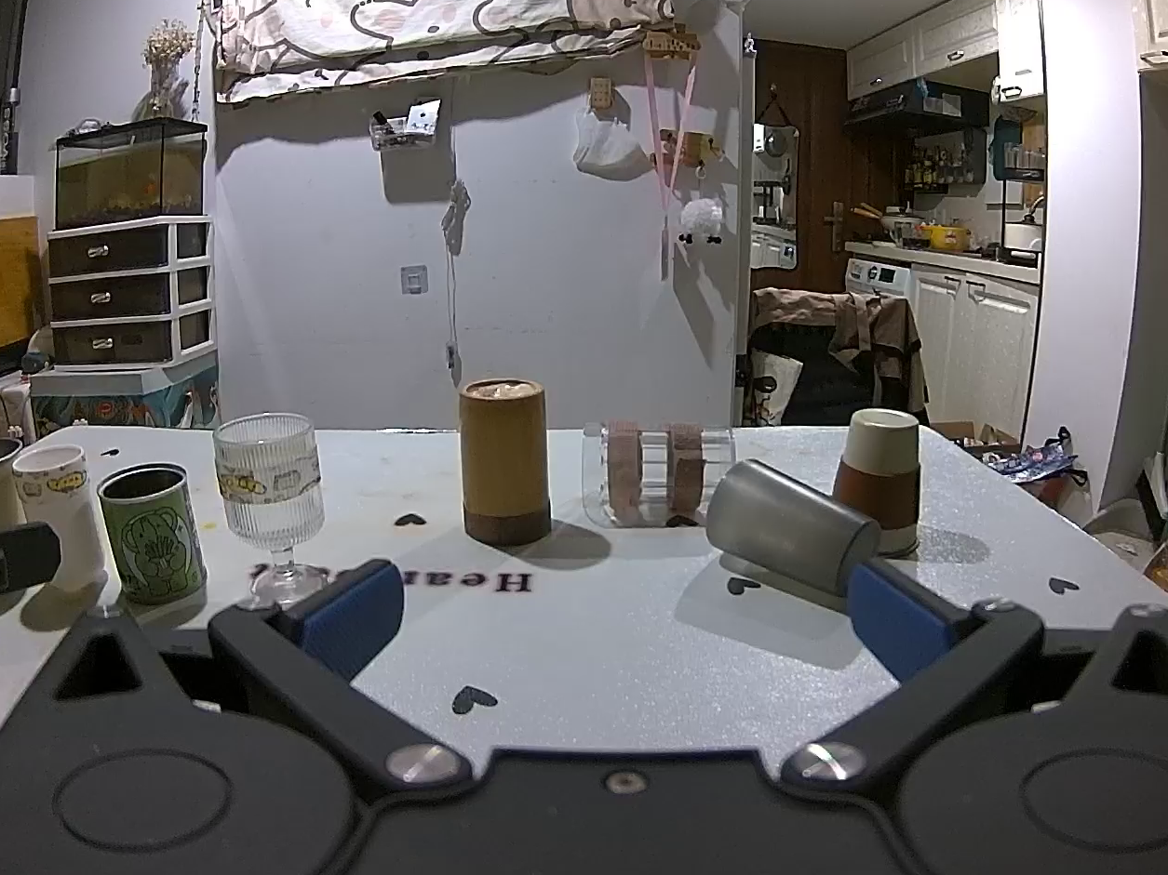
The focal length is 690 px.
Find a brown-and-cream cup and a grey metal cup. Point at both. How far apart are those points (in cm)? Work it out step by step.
Brown-and-cream cup: at (880, 479), depth: about 49.3 cm
Grey metal cup: at (790, 539), depth: about 45.7 cm
Difference in the image plane: about 8.6 cm
Depth difference = 49.3 - 45.7 = 3.6 cm
Distance = sqrt(difference in the image plane^2 + depth difference^2) = sqrt(8.6^2 + 3.6^2) = 9.3 cm
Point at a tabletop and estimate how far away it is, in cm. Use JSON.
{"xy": [618, 642], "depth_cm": 40.1}
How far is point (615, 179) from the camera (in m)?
1.30
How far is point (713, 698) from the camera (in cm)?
34.8
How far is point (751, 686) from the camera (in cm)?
35.7
